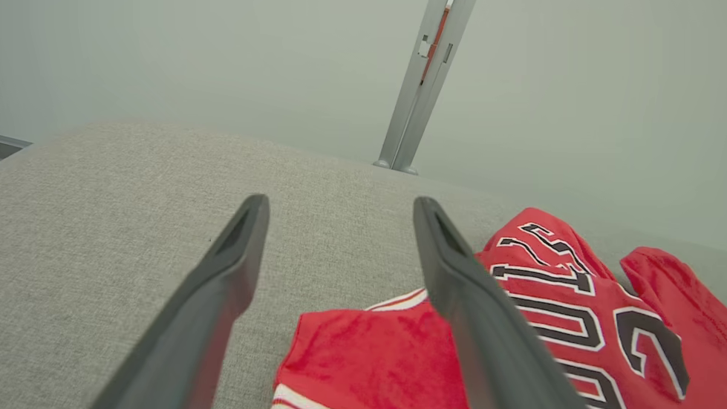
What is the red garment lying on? The red garment is lying on a grey fabric-covered surface.
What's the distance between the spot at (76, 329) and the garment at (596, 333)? 298 millimetres
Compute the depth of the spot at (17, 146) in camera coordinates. 763 millimetres
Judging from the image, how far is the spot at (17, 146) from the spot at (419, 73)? 938 millimetres
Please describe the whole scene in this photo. Two dark gripper fingers reach over a surface covered in grey fabric. A crumpled red garment with black and white lettering lies at the lower right. Behind the surface there is a plain pale backdrop and a grey metal post.
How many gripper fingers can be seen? Two gripper fingers can be seen.
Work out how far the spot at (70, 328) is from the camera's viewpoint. 187 millimetres
